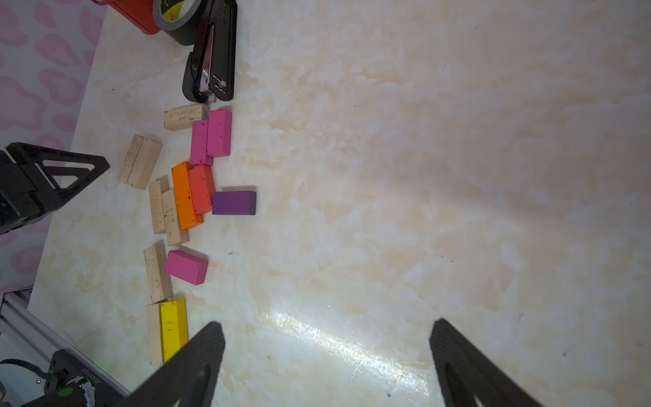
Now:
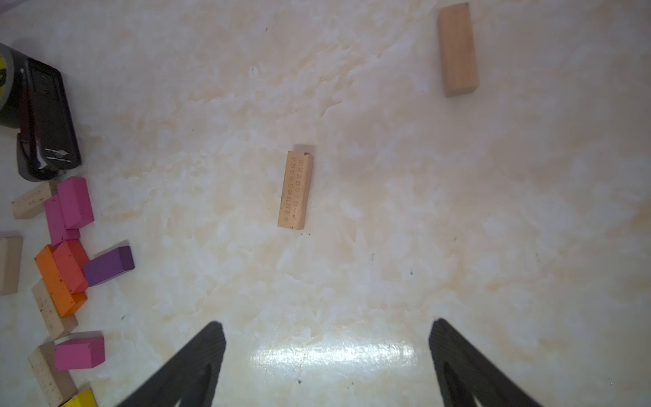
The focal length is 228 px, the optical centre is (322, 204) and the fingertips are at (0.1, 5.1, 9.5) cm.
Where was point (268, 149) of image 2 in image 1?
[433, 155]
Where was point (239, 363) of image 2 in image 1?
[331, 347]
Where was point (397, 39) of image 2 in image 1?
[648, 90]
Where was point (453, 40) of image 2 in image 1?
out of view
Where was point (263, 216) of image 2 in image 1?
[404, 222]
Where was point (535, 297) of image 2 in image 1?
out of view
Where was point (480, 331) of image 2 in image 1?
out of view
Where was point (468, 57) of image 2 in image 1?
out of view
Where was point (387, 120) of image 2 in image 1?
[597, 177]
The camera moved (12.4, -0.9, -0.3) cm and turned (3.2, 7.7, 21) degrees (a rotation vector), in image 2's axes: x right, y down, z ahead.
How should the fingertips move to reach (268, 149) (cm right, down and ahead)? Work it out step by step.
In image 1: (433, 155)
Lens distortion: small
Without the rotation = (433, 155) rotated by (-3.2, -7.7, -21) degrees = (376, 141)
Parallax in x = 376 - 268 = 108 px
Pixels from centre = 376 - 322 = 54 px
Depth = (focal length * move right - pixels from centre * move ahead) / parallax = (228 * 12.4 - 54 * (-0.3)) / 108 = (2827.2 - (-16.2)) / 108 = 2843.4 / 108 = 26.3 cm
Right of the camera: about -6.3 cm
Down from the camera: about -5.9 cm
From the fingertips = (right, down, depth) - fingertips = (-6.3, -5.9, 26.3) - (0.1, 5.1, 9.5) = (-6.4, -11.0, 16.8) cm
Would the fingertips close on that exact spot? no
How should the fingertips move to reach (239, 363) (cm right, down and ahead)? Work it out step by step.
In image 1: (331, 347)
Lens distortion: small
Without the rotation = (331, 347) rotated by (-3.2, -7.7, -21) degrees = (355, 356)
Parallax in x = 355 - 239 = 116 px
Pixels from centre = 355 - 322 = 33 px
Depth = (focal length * move right - pixels from centre * move ahead) / parallax = (228 * 12.4 - 33 * (-0.3)) / 116 = (2827.2 - (-9.9)) / 116 = 2837.1 / 116 = 24.5 cm
Right of the camera: about -8.9 cm
Down from the camera: about 16.0 cm
From the fingertips = (right, down, depth) - fingertips = (-8.9, 16.0, 24.5) - (0.1, 5.1, 9.5) = (-9.0, 10.9, 15.0) cm
Would the fingertips close on that exact spot? no
